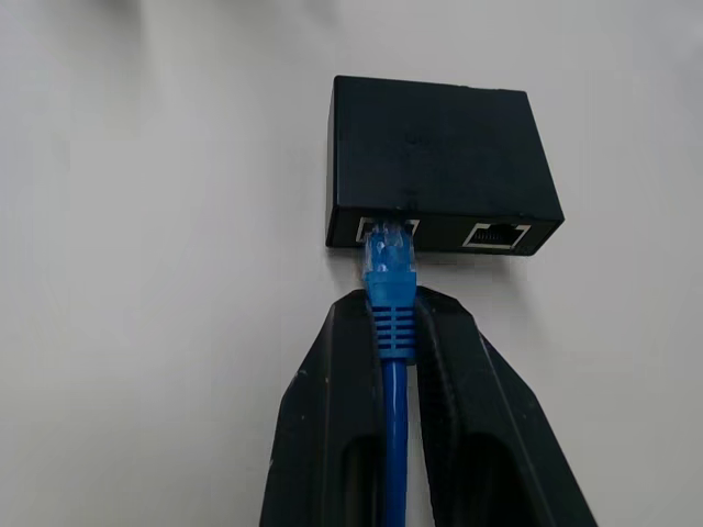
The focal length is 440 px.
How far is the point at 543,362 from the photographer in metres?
0.102

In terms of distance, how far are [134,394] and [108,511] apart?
21mm

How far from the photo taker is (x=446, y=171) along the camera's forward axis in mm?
99

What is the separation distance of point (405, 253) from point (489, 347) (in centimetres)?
2.7

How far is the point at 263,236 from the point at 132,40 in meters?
0.083

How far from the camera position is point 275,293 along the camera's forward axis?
0.102 meters

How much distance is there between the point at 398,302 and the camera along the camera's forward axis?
3.40 inches

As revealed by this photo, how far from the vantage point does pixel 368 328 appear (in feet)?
0.245

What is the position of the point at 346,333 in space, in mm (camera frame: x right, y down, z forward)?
(0, 12, 73)

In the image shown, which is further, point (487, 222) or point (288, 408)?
point (487, 222)

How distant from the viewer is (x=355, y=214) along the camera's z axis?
94 mm

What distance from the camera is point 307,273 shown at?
0.347 feet

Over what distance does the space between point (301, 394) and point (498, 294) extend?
0.210ft

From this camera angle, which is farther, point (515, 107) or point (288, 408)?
point (515, 107)

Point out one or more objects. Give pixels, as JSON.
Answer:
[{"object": "blue Ethernet cable", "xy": [391, 288]}]

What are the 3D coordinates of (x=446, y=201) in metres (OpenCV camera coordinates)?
(0.022, -0.013, 0.095)

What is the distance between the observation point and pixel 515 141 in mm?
106

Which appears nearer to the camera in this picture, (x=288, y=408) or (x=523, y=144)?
(x=288, y=408)
